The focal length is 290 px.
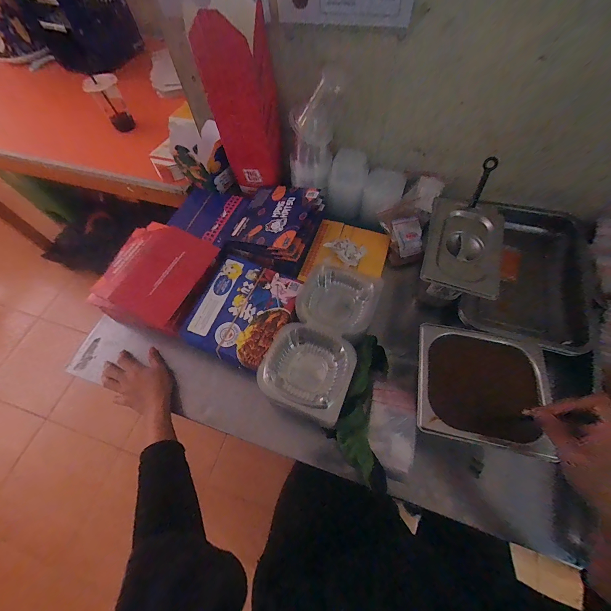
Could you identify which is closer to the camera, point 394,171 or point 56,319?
point 394,171

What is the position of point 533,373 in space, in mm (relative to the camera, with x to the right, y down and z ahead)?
(330, 99, 414)

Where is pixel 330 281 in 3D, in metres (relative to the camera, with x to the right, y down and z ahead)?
(0.047, -0.045, 0.534)

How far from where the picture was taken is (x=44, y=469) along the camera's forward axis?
3.938 ft

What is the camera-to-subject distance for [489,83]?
469mm

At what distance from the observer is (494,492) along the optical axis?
431 mm

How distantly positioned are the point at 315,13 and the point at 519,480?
787 mm

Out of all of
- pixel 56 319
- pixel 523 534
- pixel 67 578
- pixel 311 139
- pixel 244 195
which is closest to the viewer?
pixel 523 534

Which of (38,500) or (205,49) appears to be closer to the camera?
(205,49)

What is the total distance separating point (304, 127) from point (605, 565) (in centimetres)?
82.6

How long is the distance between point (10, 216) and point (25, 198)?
1.007ft

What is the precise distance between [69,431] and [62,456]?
0.327 feet

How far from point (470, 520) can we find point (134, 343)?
0.64 meters

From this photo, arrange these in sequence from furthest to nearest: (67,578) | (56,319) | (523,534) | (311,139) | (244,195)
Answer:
(56,319)
(67,578)
(244,195)
(311,139)
(523,534)

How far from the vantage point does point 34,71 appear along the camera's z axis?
108.7cm

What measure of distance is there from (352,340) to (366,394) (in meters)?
0.09

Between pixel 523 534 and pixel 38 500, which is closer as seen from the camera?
pixel 523 534

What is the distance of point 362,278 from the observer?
525 mm

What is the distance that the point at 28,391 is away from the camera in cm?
131.6

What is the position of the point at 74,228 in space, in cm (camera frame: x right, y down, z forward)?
(-122.4, -40.7, 151.2)

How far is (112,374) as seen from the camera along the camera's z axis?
0.50 m

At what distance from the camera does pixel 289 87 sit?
0.54m

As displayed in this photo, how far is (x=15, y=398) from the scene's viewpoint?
4.274ft
